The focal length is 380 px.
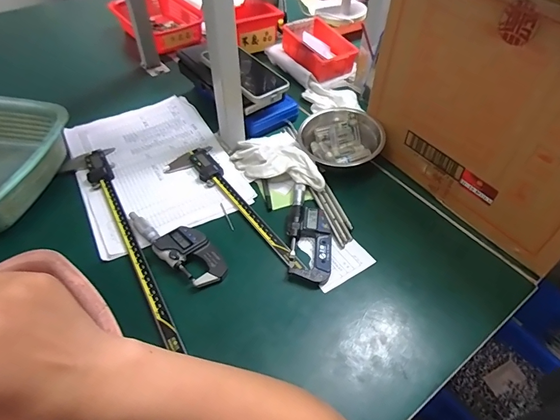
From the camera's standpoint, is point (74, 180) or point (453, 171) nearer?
point (453, 171)

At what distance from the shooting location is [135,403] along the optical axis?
0.22m

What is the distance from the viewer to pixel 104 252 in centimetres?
47.2

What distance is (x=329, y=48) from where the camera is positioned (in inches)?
30.84

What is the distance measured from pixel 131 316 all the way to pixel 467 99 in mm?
462

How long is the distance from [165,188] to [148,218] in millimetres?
63

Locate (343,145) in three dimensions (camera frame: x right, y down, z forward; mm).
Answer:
(101, -101, 589)

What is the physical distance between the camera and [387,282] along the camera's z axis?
1.498ft

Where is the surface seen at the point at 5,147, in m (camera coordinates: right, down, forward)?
(-0.414, -0.095, 0.584)

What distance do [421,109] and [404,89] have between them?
1.42 inches

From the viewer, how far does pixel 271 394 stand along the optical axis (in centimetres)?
27.2

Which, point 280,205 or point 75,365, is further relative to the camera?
point 280,205

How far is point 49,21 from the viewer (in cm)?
88.2

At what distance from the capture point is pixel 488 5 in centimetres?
37.5

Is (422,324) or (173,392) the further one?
(422,324)

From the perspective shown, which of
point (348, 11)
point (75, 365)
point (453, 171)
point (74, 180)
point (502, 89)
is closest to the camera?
point (75, 365)

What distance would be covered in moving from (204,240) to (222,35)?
26.1cm

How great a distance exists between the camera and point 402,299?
440 mm

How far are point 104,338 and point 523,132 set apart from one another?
1.436 ft

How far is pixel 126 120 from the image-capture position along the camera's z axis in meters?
0.65

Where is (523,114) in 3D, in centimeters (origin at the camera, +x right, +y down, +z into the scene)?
(26.0, -10.2, 39.3)

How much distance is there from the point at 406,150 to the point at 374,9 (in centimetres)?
25.4

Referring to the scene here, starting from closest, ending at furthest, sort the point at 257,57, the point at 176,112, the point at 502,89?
the point at 502,89
the point at 176,112
the point at 257,57
